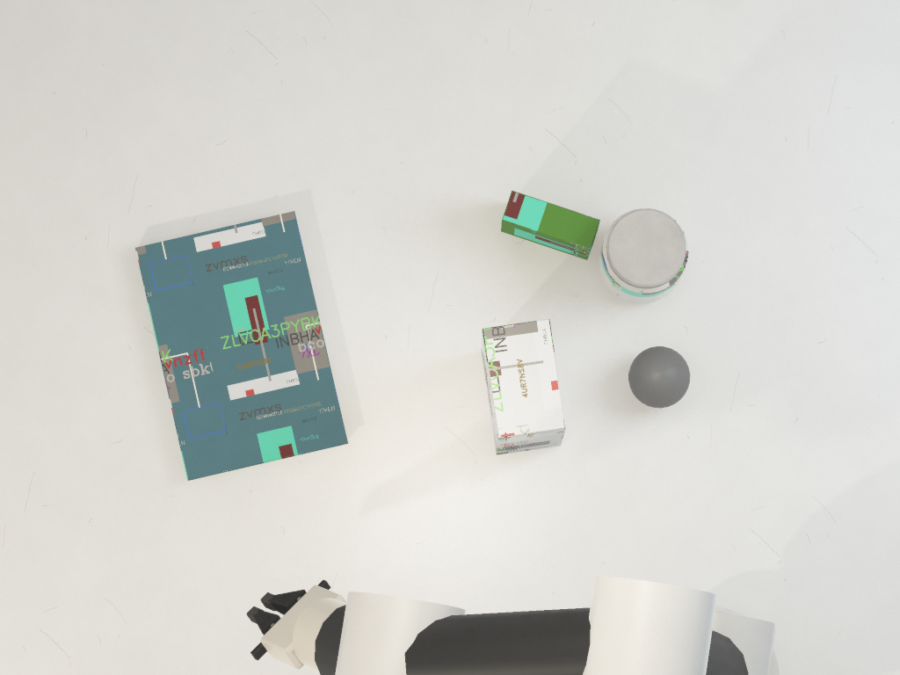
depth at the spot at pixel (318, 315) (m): 3.43
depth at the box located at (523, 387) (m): 3.25
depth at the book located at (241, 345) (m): 3.41
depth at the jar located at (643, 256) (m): 3.33
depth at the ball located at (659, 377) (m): 3.36
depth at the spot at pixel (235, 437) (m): 3.40
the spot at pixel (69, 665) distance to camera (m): 3.39
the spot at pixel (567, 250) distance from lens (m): 3.41
